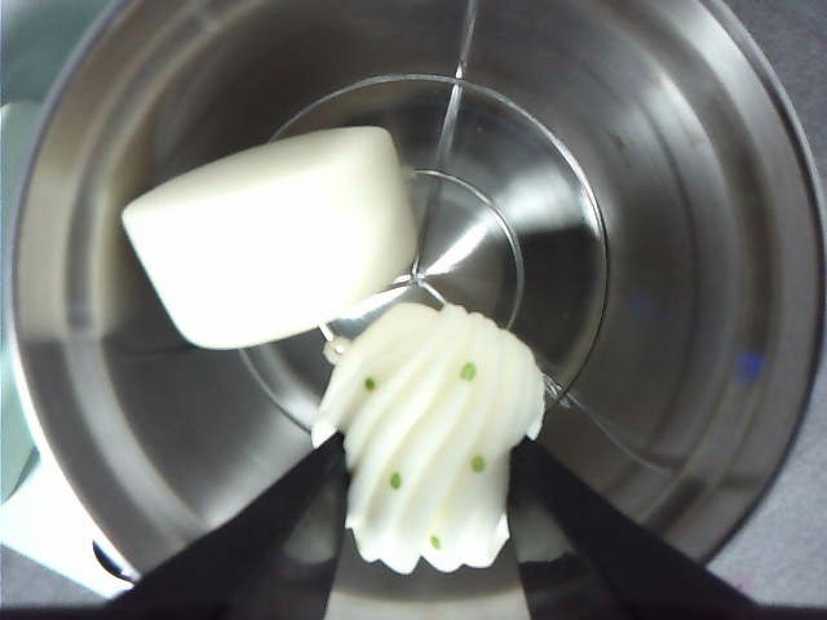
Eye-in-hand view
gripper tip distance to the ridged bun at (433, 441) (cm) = 2.2
